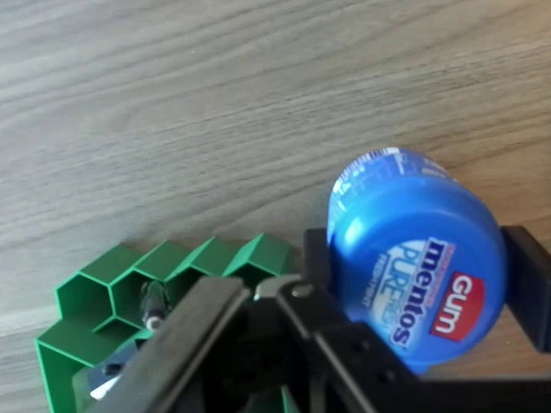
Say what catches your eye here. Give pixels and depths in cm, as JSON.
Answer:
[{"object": "blue bottle", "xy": [415, 257], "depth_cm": 14.2}]

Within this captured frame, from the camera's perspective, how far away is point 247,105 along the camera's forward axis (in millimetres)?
253

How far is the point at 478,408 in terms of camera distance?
8.5 cm

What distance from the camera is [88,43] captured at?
0.851 feet

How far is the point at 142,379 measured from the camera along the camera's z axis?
0.095 m

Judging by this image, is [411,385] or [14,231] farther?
[14,231]

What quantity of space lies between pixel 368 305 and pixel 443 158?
0.393 feet

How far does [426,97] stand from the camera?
237 mm

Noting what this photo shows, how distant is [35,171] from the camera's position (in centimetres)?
28.0

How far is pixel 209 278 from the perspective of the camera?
126 millimetres

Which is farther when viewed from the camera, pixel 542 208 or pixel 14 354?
pixel 14 354

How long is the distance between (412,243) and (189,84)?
0.155 meters

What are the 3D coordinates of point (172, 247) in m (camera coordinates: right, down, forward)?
(-0.051, 0.020, 0.269)

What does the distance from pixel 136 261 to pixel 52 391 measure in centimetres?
6.6

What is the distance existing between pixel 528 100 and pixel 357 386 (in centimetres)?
19.4

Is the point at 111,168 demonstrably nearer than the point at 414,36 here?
No

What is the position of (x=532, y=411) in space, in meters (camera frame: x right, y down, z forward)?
(0.043, 0.034, 0.084)

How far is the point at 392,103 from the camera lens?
241mm
